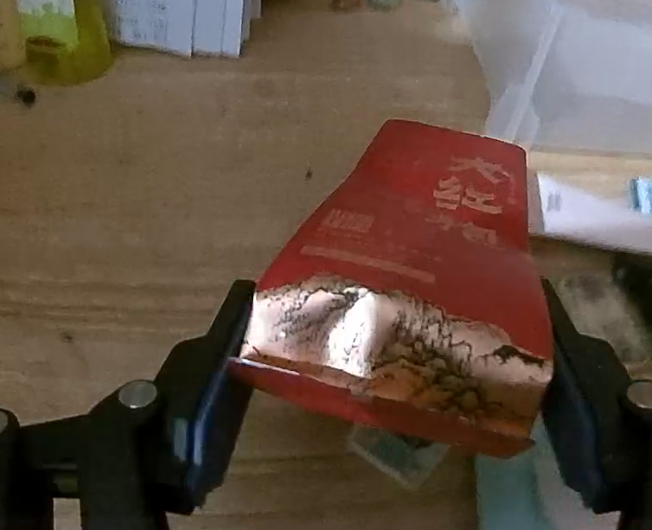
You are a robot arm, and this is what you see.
Depth to pixel 16,91, please. approx. 22.6 cm
Please report the distance between the lens and the red packet @ 429,239. approx. 11.1 cm
Am I right that the red pouch @ 416,282 is closer to the camera than pixel 261,228, or not? yes
